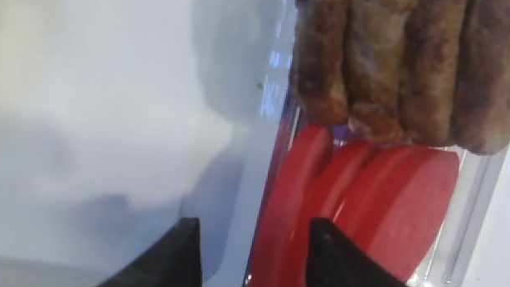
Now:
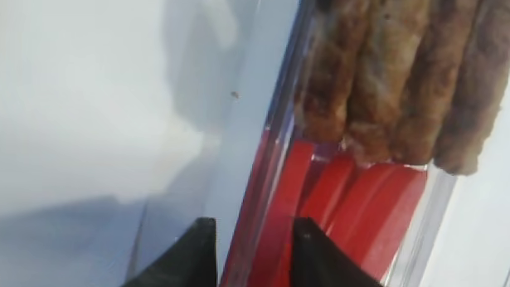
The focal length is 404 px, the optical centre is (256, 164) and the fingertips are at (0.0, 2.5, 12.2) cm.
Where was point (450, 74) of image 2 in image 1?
[443, 49]
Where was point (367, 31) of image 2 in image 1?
[349, 15]
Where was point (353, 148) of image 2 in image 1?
[362, 130]
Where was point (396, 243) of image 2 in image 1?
[431, 229]
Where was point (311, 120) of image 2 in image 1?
[308, 103]
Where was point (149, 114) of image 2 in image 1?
[184, 109]
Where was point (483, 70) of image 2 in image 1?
[489, 44]
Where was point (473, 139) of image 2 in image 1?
[489, 116]
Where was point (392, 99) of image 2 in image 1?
[384, 77]
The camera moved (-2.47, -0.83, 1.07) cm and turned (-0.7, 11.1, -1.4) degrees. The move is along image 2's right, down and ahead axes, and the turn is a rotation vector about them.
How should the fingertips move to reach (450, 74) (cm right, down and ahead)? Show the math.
Match in image 1: (443, 49)
Lens distortion: small
Corrected for the turn = (443, 49) rotated by (0.7, -11.1, 1.4) degrees = (358, 55)
Shift in x = 358 - 450 = -92 px
Pixels from centre = 358 - 256 = 102 px
Depth = (focal length * move right - pixels from centre * move ahead) / shift = (404 * (-2.47) - 102 * 1.07) / (-92) = (-997.88 - 109.14) / (-92) = -1107.02 / (-92) = 12.0 cm
Right of the camera = (x - centre x) * depth / focal length = (450 - 256) * 12.0 / 404 = 5.8 cm
Down from the camera = (y - centre y) * depth / focal length = (74 - 164) * 12.0 / 404 = -2.7 cm
Offset = (right, down, depth) - fingertips = (5.8, -2.7, 12.0) - (0.0, 2.5, 12.2) = (5.8, -5.2, -0.2) cm
Between the fingers? no
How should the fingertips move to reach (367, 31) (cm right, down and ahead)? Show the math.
Match in image 1: (349, 15)
Lens distortion: small
Corrected for the turn = (349, 15) rotated by (0.7, -11.1, 1.4) degrees = (273, 15)
Shift in x = 273 - 367 = -94 px
Pixels from centre = 273 - 256 = 17 px
Depth = (focal length * move right - pixels from centre * move ahead) / shift = (404 * (-2.47) - 17 * 1.07) / (-94) = (-997.88 - 18.19) / (-94) = -1016.07 / (-94) = 10.8 cm
Right of the camera = (x - centre x) * depth / focal length = (367 - 256) * 10.8 / 404 = 3.0 cm
Down from the camera = (y - centre y) * depth / focal length = (31 - 164) * 10.8 / 404 = -3.6 cm
Offset = (right, down, depth) - fingertips = (3.0, -3.6, 10.8) - (0.0, 2.5, 12.2) = (3.0, -6.1, -1.4) cm
Between the fingers? no
